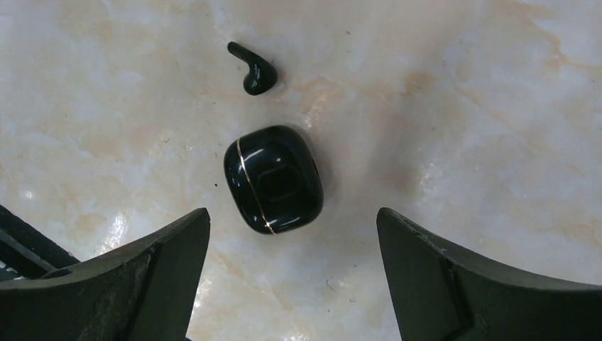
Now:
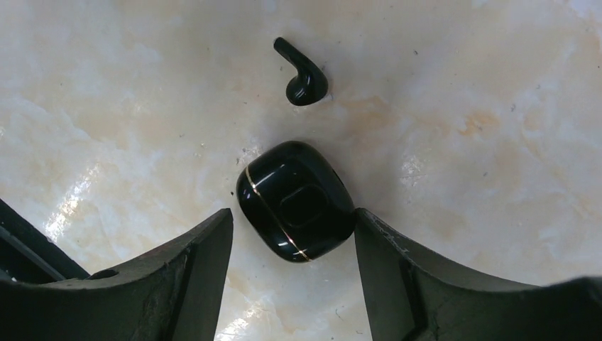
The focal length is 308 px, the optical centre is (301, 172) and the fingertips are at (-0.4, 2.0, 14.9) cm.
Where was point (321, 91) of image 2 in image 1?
[271, 80]
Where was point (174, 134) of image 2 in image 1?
[161, 141]
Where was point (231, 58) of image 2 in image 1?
[196, 67]
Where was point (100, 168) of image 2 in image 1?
[104, 181]
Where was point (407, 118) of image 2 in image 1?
[353, 90]
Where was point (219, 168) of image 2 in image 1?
[201, 164]
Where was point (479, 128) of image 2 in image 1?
[418, 87]
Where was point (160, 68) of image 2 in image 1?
[142, 87]
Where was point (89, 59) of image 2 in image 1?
[84, 90]
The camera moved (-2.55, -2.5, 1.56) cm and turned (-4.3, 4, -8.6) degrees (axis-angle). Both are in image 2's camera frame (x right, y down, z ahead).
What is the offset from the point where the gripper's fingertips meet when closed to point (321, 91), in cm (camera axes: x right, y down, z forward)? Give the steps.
In image 1: (271, 80)
Lens distortion: small
With the camera's turn undone = (271, 80) rotated by (4.3, -4, 8.6) degrees = (265, 48)
Parallax in x = 265 − 321 = -56 px
Pixels from centre = 265 − 301 = -36 px
Depth = (focal length × move right − pixels from centre × move ahead) ÷ parallax = (308 × (-2.55) − (-36) × 1.56) ÷ (-56) = (-785.4 − (-56.16)) ÷ (-56) = -729.24 ÷ (-56) = 13.0 cm
Right of the camera = (x − centre x) × depth ÷ focal length = (321 − 301) × 13.0 ÷ 308 = 0.8 cm
Down from the camera = (y − centre y) × depth ÷ focal length = (91 − 172) × 13.0 ÷ 308 = -3.4 cm
From the fingertips = (right, down, depth) − fingertips = (0.8, -3.4, 13.0) − (-0.4, 2.0, 14.9) = (1.2, -5.4, -1.9) cm
Would the fingertips close on that exact spot? no
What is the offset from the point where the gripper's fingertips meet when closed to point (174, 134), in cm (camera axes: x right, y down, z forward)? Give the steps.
In image 1: (161, 141)
Lens distortion: small
With the camera's turn undone = (161, 141) rotated by (4.3, -4, 8.6) degrees = (141, 93)
Parallax in y = 93 − 134 = -41 px
Pixels from centre = 93 − 172 = -79 px
Depth = (focal length × move down − pixels from centre × move ahead) ÷ parallax = (308 × (-2.5) − (-79) × 1.56) ÷ (-41) = (-770 − (-123.24)) ÷ (-41) = -646.76 ÷ (-41) = 15.8 cm
Right of the camera = (x − centre x) × depth ÷ focal length = (174 − 301) × 15.8 ÷ 308 = -6.5 cm
Down from the camera = (y − centre y) × depth ÷ focal length = (134 − 172) × 15.8 ÷ 308 = -1.9 cm
From the fingertips = (right, down, depth) − fingertips = (-6.5, -1.9, 15.8) − (-0.4, 2.0, 14.9) = (-6.1, -3.9, 0.9) cm
Would the fingertips close on that exact spot? no
